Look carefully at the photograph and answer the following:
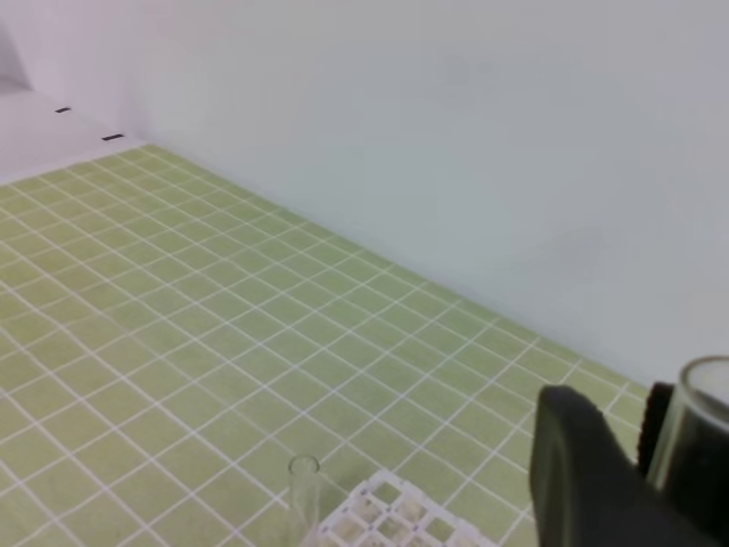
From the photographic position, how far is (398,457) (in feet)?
1.823

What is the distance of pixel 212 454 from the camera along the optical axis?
0.541 meters

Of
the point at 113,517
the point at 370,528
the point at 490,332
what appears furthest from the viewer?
the point at 490,332

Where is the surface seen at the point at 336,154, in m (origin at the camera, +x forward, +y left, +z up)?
(0.815, 0.018, 0.162)

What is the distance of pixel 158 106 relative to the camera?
3.305 ft

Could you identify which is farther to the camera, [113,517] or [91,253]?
[91,253]

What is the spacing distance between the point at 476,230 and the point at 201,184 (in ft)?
1.348

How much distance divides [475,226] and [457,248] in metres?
0.038

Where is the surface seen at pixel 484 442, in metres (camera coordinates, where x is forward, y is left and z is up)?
(0.580, -0.111, -0.126)

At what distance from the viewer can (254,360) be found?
2.105 feet

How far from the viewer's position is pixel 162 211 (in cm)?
87.3

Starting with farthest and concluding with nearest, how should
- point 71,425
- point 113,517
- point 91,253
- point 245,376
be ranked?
1. point 91,253
2. point 245,376
3. point 71,425
4. point 113,517

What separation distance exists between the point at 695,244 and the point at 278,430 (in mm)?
383

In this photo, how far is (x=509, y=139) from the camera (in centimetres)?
66.2

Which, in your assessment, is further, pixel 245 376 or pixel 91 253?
pixel 91 253

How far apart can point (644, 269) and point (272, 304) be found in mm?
360

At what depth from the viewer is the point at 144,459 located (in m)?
0.530

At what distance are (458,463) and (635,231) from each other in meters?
0.260

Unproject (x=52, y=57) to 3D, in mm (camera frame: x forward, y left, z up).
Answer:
(1142, 489, 383)

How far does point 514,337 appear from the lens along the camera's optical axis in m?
0.712

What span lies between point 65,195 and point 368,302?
42.8 cm

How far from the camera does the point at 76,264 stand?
2.467ft
